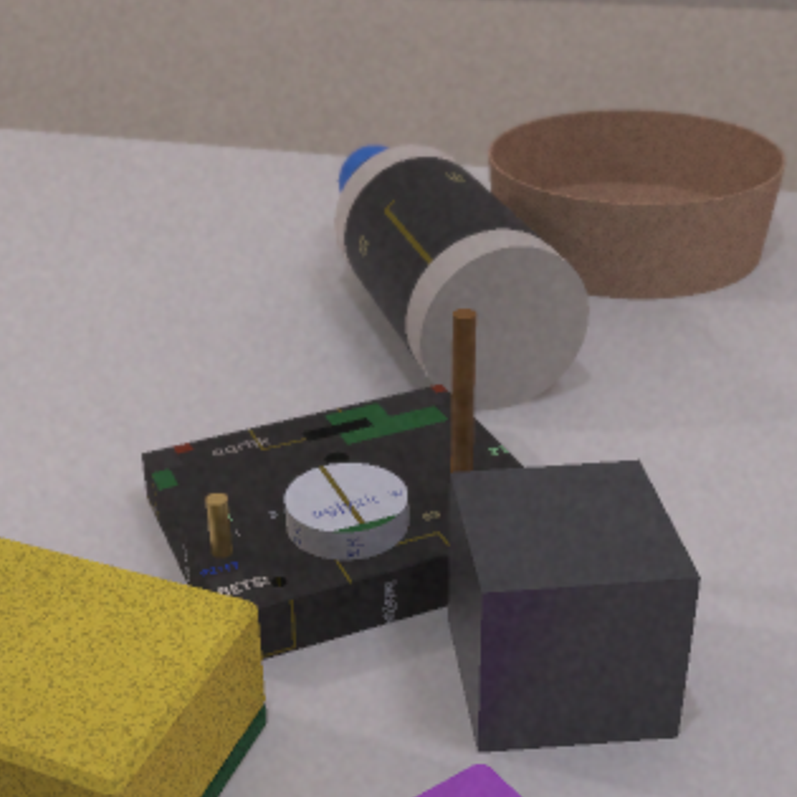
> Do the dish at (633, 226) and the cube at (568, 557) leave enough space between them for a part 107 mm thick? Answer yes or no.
Yes.
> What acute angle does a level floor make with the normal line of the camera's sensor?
30 degrees.
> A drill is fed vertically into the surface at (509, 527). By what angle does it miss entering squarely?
0 degrees.
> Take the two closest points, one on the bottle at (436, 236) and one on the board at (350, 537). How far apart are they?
6 mm.
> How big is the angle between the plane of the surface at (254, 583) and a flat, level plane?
0 degrees.
